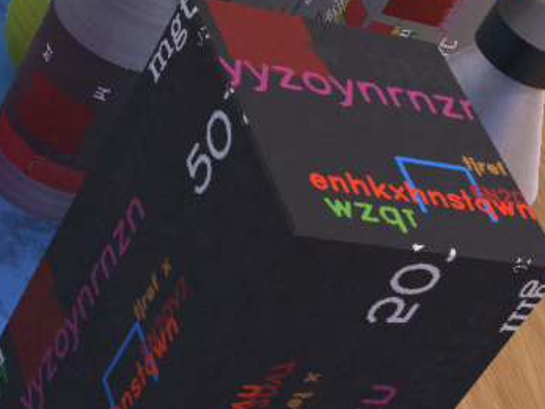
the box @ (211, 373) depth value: 14.4 inches
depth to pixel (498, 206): 15.1 inches
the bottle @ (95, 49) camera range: 24.0 inches
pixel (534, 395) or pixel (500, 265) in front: Pixel (500, 265)
